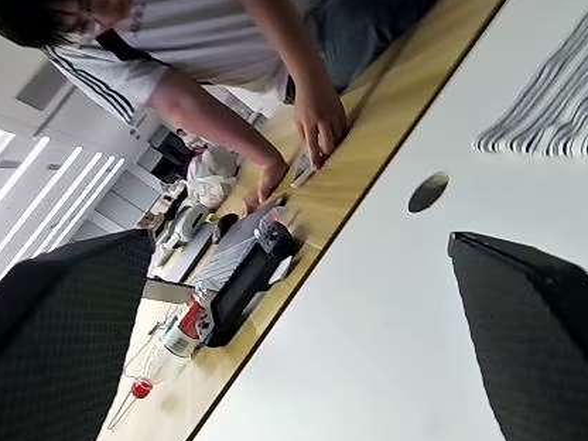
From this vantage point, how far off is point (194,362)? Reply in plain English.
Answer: It's about 68.0 centimetres away.
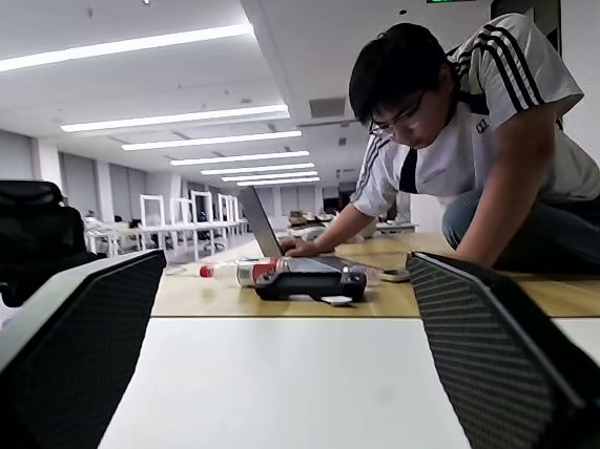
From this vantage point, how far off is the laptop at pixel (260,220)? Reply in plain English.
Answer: It's about 79.1 centimetres away.
